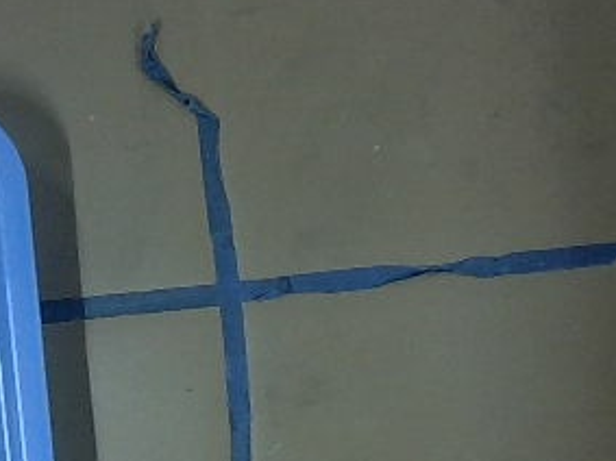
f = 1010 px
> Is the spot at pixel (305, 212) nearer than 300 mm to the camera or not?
Nope
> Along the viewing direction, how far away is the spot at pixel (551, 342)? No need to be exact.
Around 465 mm
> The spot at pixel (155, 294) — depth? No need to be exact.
Around 447 mm
